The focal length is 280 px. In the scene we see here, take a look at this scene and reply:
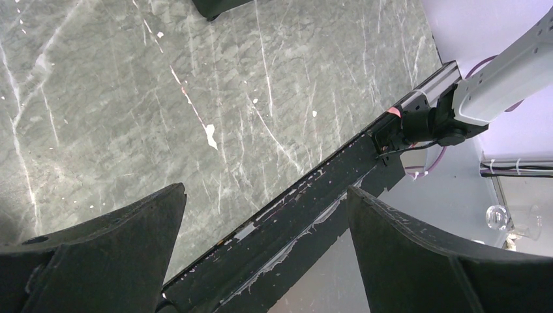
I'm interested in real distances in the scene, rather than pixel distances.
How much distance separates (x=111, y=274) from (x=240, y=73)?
33.9 cm

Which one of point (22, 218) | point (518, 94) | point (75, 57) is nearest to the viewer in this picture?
point (22, 218)

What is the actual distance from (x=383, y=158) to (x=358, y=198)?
435 mm

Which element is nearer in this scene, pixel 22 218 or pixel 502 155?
pixel 22 218

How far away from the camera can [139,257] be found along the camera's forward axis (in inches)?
3.98

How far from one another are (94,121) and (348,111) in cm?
37.8

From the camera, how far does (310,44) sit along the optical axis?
0.455 meters

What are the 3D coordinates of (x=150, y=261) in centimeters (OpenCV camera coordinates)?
(-4.9, 4.0, 10.9)

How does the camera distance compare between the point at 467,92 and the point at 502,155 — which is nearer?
the point at 467,92

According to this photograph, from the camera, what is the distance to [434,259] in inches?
2.61

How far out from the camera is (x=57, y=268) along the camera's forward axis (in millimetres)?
63

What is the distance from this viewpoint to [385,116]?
1.789 ft

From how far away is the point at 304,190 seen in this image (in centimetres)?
43.2

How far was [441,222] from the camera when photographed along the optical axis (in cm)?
63.0

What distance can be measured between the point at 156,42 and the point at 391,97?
0.438 meters

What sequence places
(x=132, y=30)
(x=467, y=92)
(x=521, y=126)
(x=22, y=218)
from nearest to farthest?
1. (x=22, y=218)
2. (x=132, y=30)
3. (x=467, y=92)
4. (x=521, y=126)

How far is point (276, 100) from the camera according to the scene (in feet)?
1.364

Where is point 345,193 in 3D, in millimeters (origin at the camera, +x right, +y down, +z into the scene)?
(117, 60, 474)

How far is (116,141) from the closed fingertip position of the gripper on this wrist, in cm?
23.0

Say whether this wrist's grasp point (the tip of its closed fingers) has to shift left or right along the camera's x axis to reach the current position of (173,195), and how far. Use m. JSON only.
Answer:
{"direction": "left", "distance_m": 0.042}

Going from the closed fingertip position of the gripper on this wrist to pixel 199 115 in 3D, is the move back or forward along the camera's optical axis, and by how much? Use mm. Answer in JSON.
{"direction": "forward", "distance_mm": 204}

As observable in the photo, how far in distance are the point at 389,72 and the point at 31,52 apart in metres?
0.553

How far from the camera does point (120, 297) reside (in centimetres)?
8.9

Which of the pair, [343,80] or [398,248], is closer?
[398,248]

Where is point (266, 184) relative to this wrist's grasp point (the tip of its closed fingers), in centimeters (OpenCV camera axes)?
(-0.7, 2.0, 25.0)

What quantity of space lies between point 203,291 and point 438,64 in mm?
692

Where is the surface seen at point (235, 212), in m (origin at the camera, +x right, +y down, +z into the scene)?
(-0.054, 0.072, 0.372)
